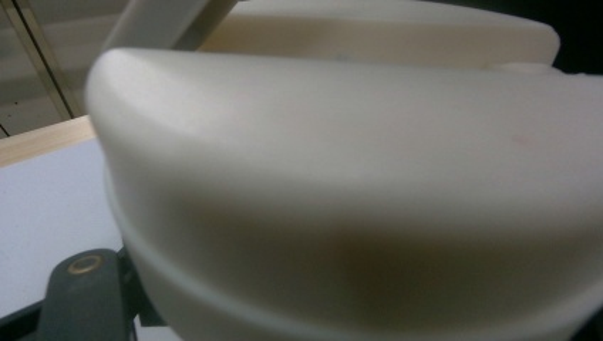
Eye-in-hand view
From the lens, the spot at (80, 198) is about 189 millimetres away.
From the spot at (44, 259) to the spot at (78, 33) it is 1256 millimetres.
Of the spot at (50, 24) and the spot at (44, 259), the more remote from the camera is the spot at (50, 24).
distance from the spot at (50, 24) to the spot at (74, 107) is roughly 287 millimetres
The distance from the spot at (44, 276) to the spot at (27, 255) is 20 millimetres.
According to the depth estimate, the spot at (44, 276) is 146 millimetres from the camera.
